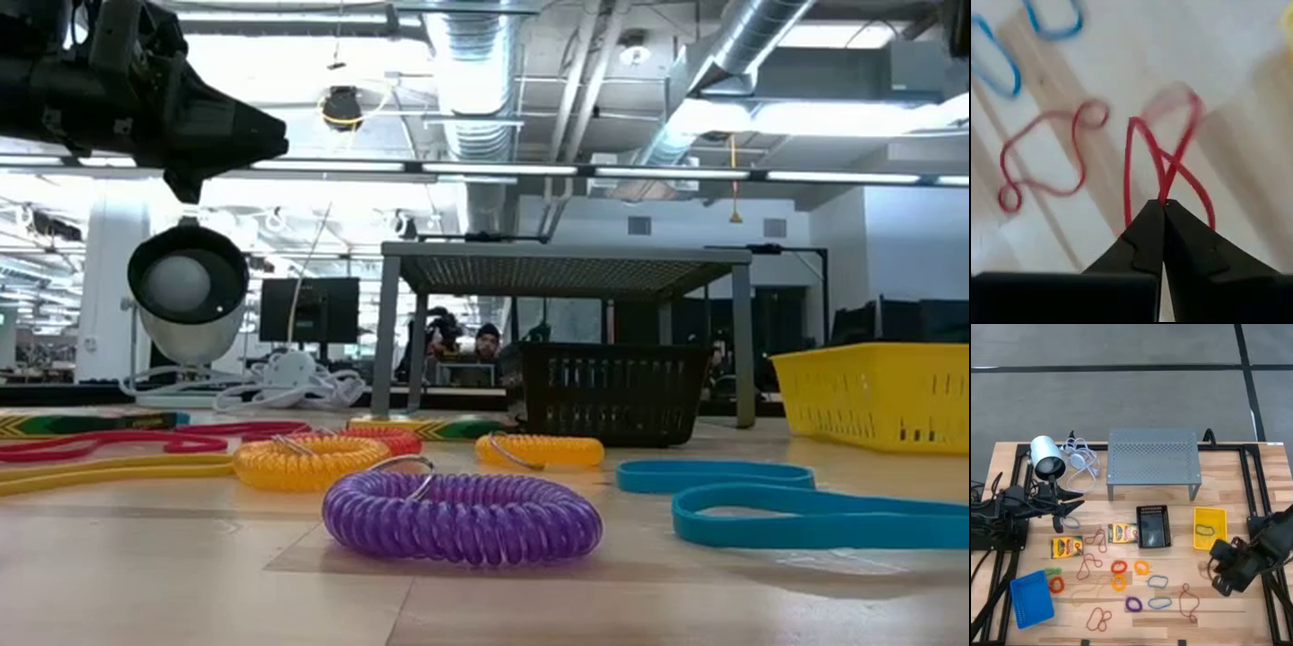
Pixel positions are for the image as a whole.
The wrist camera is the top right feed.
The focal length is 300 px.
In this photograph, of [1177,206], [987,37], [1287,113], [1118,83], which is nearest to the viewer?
[1177,206]

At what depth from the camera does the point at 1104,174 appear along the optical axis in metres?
0.230

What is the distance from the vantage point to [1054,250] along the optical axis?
24.5 centimetres

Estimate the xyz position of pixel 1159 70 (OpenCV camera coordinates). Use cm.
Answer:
(1.9, -6.4, 21.5)

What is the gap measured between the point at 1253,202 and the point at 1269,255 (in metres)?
0.037

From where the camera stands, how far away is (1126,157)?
22.5cm

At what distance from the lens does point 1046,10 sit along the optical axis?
23.4 centimetres

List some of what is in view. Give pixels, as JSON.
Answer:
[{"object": "thin red rubber band", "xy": [1166, 154]}]

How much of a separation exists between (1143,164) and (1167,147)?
0.070 feet

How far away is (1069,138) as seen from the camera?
0.772 ft

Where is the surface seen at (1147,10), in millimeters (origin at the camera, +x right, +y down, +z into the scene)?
(11, -107, 214)

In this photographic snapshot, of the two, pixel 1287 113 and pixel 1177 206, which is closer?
pixel 1177 206

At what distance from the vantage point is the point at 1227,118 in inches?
8.06

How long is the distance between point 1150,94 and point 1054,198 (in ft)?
0.364

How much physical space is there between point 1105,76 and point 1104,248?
0.430 ft

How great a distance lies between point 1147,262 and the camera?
0.061m

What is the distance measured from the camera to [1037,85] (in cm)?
24.0

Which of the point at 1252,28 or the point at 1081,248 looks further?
the point at 1081,248
